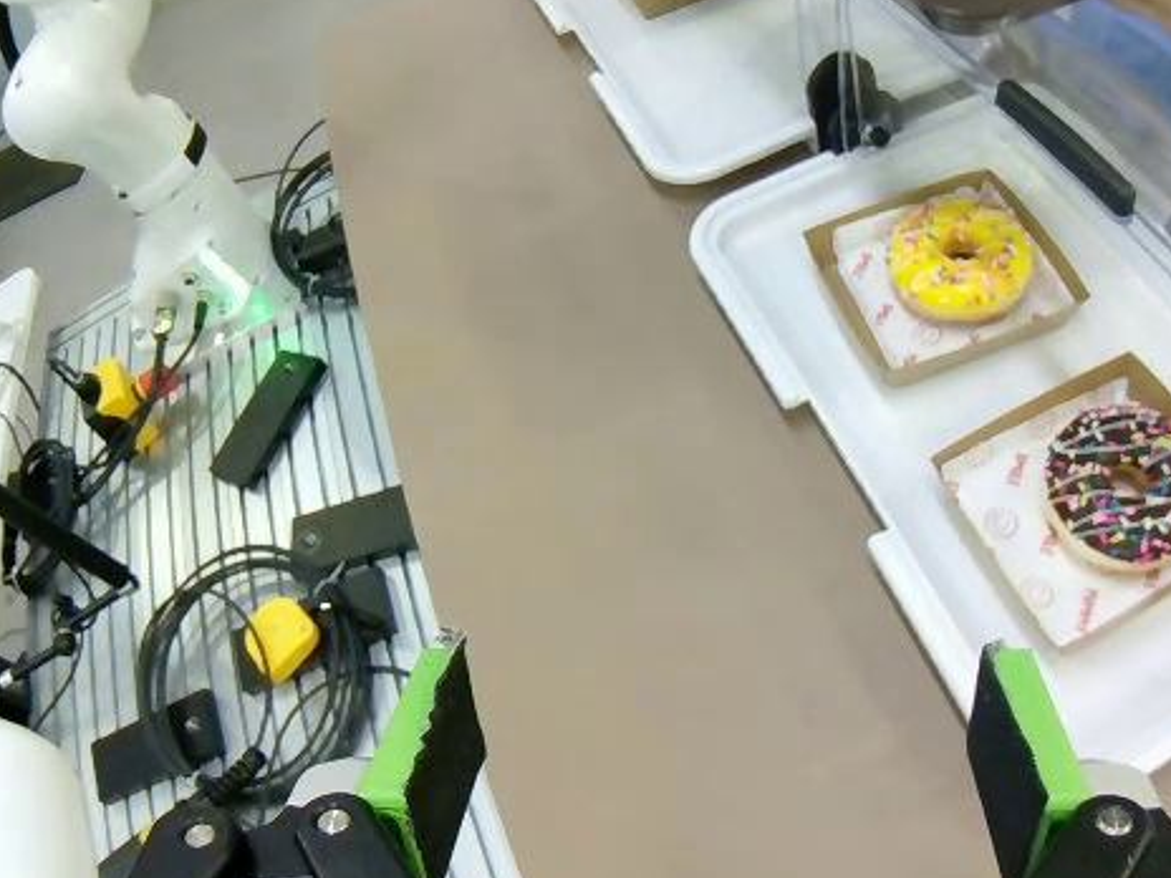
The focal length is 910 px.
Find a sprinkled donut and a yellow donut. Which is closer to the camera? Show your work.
Sprinkled donut: pixel (1126, 480), depth ≈ 43.4 cm
Yellow donut: pixel (960, 253), depth ≈ 55.7 cm
Comparison: 43.4 < 55.7
Answer: sprinkled donut
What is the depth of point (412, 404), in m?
0.623
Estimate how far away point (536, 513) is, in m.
0.552
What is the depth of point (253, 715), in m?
0.665
